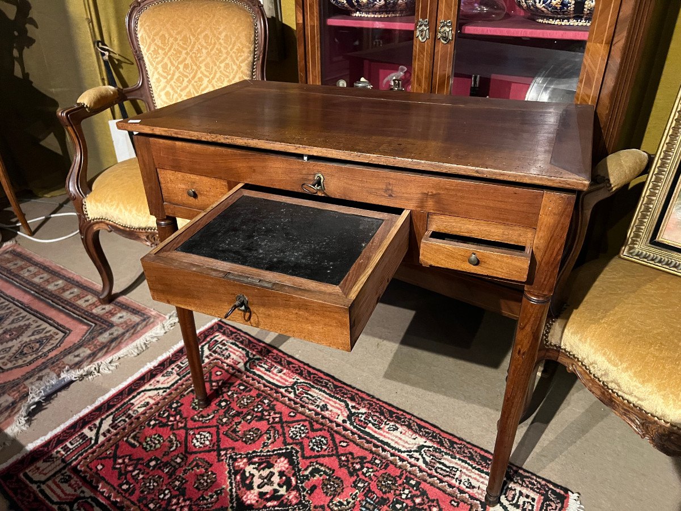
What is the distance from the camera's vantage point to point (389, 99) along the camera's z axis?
1424mm

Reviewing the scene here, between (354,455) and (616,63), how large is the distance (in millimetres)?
1247

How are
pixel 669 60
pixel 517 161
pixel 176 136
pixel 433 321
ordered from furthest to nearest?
pixel 433 321 > pixel 669 60 > pixel 176 136 > pixel 517 161

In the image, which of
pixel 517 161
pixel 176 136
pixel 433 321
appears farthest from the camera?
pixel 433 321

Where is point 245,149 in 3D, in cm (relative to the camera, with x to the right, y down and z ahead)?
(-22, -24, 114)

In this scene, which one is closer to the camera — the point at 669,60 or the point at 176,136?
the point at 176,136

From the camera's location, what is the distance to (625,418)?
1.04 meters

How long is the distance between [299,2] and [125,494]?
5.12 ft

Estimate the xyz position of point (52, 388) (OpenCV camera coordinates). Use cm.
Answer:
(-94, 43, 164)

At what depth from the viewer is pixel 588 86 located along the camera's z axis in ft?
4.37

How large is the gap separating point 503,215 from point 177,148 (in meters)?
0.76

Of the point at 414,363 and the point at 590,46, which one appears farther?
the point at 414,363

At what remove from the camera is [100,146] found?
2859 mm

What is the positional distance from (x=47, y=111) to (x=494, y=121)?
2.54 metres

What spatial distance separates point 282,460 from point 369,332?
2.07ft

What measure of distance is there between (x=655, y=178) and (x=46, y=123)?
115 inches

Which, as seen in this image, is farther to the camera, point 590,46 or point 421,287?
point 421,287

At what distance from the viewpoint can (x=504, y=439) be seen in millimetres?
1188

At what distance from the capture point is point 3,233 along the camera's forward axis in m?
2.62

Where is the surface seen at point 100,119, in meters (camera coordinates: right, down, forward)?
(-1.32, -0.75, 2.75)

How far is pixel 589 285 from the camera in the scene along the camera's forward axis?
3.98 feet

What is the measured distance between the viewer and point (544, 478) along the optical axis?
134cm

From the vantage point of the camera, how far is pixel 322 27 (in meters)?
1.68
